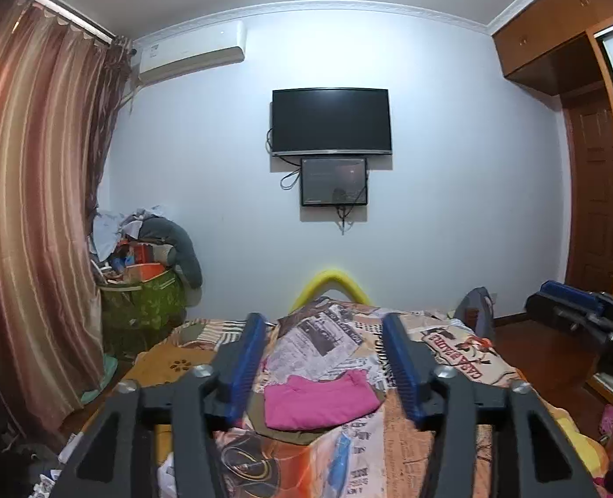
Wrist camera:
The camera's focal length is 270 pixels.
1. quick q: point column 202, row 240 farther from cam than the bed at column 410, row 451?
yep
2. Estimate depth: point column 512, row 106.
From the viewpoint of this photo, point column 512, row 106 is 4.8ft away.
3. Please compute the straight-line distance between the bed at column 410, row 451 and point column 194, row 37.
Measured point to point, the bed at column 410, row 451 and point column 194, row 37 are 7.6ft apart.
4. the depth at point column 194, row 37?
From the look of it, point column 194, row 37 is 4.4ft from the camera.
